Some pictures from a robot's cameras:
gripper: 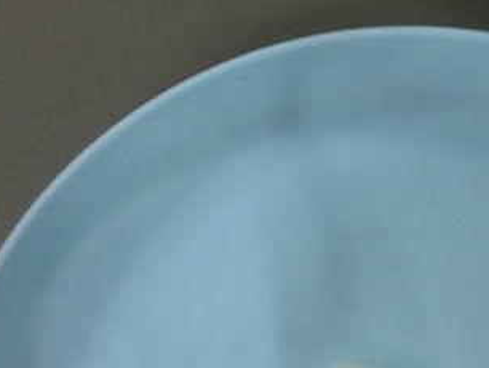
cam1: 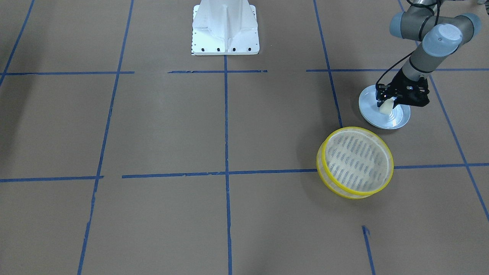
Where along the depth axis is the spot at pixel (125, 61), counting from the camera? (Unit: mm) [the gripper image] 167 mm.
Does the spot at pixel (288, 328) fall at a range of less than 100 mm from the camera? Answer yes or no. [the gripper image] No.
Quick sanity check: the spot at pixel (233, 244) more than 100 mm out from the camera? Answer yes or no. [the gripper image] Yes.
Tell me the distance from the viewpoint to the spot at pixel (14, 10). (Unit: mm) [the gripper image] 169 mm.
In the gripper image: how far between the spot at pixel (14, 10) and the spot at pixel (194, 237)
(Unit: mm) 65 mm.
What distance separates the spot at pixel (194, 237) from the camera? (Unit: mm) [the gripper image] 162 mm.
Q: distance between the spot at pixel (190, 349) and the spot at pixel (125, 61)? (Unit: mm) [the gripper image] 65 mm.
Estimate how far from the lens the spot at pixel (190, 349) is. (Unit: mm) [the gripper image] 165 mm.
